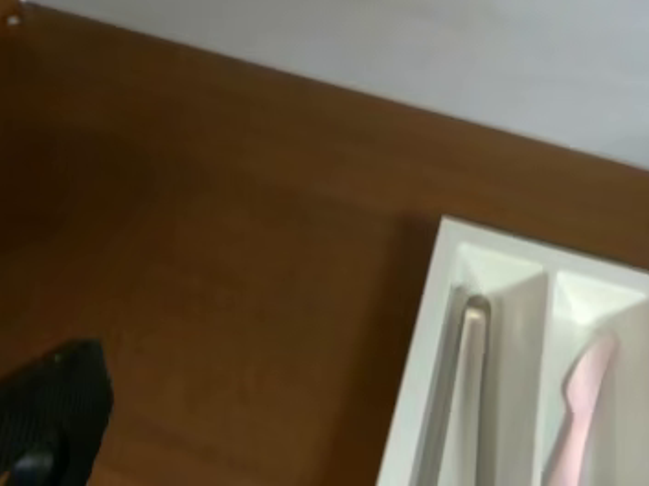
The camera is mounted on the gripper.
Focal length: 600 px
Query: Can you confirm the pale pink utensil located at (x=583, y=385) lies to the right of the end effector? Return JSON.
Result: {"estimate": true}
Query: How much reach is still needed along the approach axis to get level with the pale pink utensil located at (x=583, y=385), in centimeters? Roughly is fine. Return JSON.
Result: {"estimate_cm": 26}
